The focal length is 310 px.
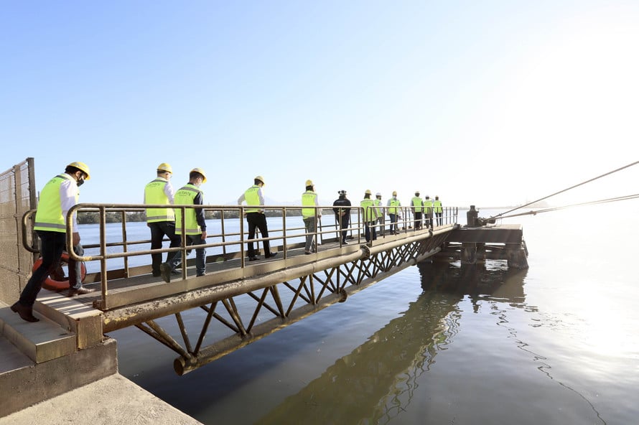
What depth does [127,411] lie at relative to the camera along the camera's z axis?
3008mm

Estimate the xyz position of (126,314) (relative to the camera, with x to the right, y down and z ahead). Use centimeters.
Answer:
(-258, 136, 419)

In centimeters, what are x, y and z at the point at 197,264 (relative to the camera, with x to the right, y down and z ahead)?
(-209, 89, 539)

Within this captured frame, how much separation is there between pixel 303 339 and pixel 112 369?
765 cm

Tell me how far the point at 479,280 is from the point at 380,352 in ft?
41.4

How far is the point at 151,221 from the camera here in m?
5.68

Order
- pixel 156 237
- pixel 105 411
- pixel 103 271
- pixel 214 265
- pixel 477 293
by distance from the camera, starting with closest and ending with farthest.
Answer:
pixel 105 411 → pixel 103 271 → pixel 156 237 → pixel 214 265 → pixel 477 293

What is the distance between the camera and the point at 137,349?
10023 millimetres

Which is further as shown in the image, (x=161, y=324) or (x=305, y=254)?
(x=161, y=324)

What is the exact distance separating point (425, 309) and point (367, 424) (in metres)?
9.08

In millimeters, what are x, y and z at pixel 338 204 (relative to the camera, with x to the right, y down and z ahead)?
(619, -245, 10211)

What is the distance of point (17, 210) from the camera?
18.9 feet

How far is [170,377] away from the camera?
26.8ft

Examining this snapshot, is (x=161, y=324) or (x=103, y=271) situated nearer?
(x=103, y=271)

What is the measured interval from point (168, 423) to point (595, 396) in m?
8.98

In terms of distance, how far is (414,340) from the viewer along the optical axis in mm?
10773

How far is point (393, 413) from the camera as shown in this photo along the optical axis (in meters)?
6.68

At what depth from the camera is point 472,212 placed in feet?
80.6

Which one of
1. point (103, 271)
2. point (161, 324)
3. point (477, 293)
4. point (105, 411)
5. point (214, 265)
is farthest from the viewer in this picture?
point (477, 293)

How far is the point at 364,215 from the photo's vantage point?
476 inches

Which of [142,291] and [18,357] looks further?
[142,291]

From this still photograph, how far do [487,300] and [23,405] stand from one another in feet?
55.7

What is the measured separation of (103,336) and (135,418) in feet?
4.38
